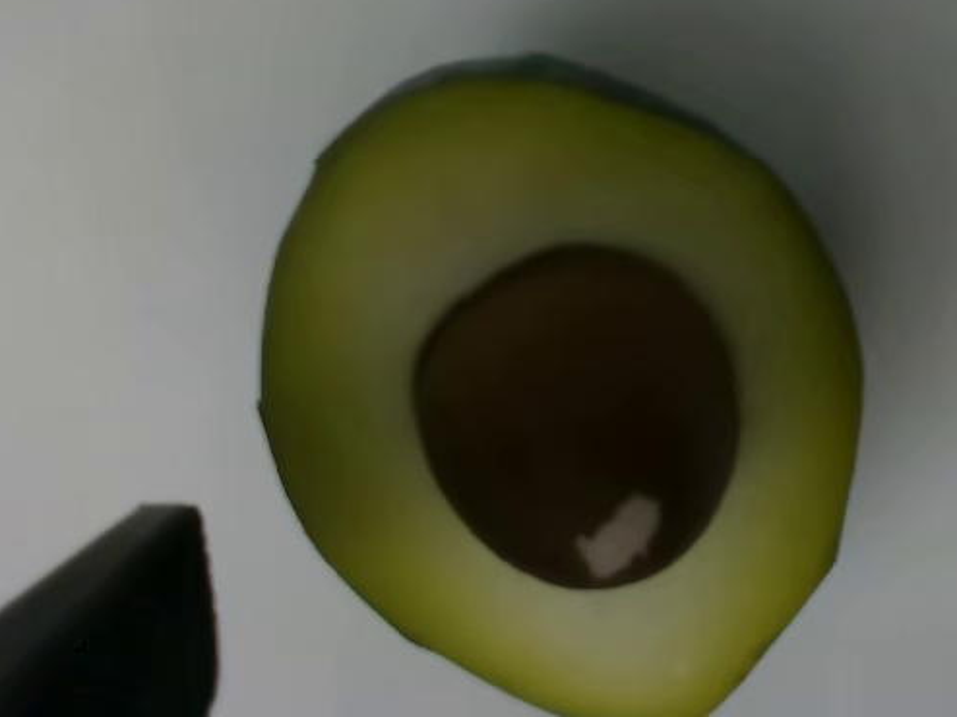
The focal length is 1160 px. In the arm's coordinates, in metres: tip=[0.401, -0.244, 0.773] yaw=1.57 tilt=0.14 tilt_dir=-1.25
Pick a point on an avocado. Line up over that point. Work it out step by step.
Avocado: at (560, 353)
Where the gripper would land: (628, 545)
Error right in the picture ~ -0.008 m
Error up in the picture ~ 0.019 m
Picture right, in the arm's axes = (cos(yaw), sin(yaw)) = (cos(1.57), sin(1.57)) = (0.001, 1.000)
Picture up, in the arm's axes = (-sin(yaw), cos(yaw)) = (-1.000, 0.001)
Move = error right * picture right + error up * picture up = -0.008 * (0.001, 1.000) + 0.019 * (-1.000, 0.001) = (-0.019, -0.008) m
Goal = tip + move = (0.401, -0.244) + (-0.019, -0.008) = (0.382, -0.252) m
Length of the move = sqrt((-0.019)**2 + (-0.008)**2) = 0.021 m
Lined up already (within 0.02 m)? 0.021 >= 0.02, so no
